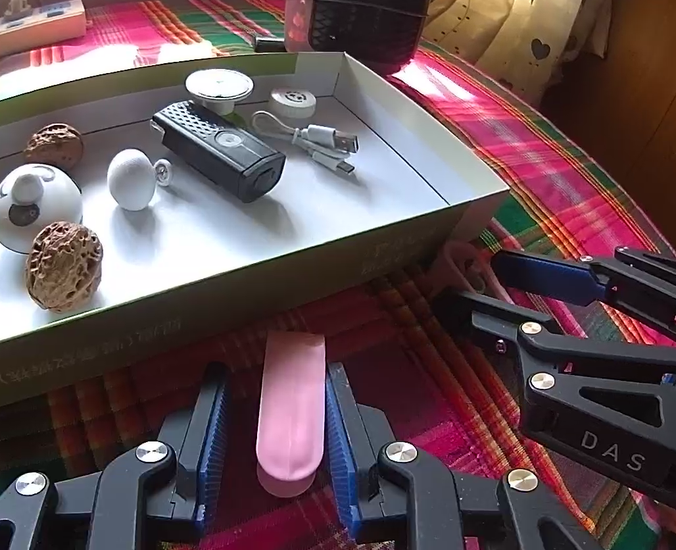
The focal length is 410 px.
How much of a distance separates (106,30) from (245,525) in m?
0.411

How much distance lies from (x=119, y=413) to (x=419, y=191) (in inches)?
7.06

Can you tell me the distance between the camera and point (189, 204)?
0.546ft

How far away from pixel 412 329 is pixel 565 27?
906 mm

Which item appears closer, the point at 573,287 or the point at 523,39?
the point at 573,287

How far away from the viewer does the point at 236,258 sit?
15.5cm

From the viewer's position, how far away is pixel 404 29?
0.281 m

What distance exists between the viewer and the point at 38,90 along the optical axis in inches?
5.64

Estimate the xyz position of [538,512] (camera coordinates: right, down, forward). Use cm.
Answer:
(4.0, 4.4, 6.1)

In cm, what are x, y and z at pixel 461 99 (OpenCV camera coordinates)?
(12.1, -16.2, 34.4)

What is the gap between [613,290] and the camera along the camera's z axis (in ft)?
0.497

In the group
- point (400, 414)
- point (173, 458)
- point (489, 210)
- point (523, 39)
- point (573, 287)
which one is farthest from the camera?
point (523, 39)

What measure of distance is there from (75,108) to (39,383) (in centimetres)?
14.7

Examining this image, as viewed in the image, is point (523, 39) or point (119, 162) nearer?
point (119, 162)

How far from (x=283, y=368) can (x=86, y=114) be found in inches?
6.70

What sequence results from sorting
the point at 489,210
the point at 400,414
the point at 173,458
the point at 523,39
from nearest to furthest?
the point at 173,458 < the point at 400,414 < the point at 489,210 < the point at 523,39

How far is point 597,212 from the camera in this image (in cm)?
28.6

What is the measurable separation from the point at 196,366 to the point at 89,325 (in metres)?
0.043

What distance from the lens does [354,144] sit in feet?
0.656

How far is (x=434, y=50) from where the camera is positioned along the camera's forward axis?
45.0 cm

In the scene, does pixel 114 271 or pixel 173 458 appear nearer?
pixel 173 458

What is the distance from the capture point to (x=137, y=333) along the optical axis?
103 mm

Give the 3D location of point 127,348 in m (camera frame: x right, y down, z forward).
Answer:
(-0.061, 0.022, 0.106)
